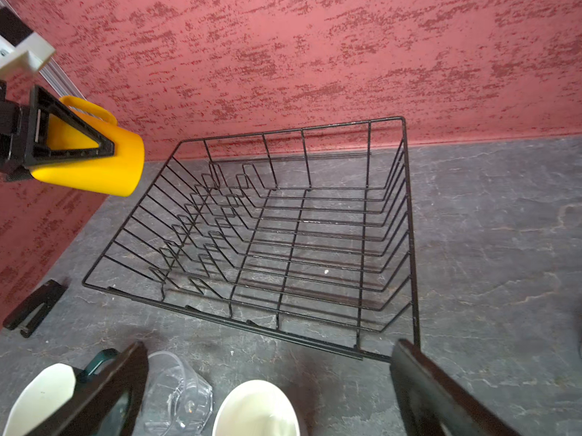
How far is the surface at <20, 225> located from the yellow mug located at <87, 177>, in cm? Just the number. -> 51.3
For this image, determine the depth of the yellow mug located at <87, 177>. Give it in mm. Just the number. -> 262
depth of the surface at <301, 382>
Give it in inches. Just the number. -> 12.8
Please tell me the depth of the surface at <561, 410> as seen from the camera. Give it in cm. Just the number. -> 27.5
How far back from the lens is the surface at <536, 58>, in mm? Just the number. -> 415
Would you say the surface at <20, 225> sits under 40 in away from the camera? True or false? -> True
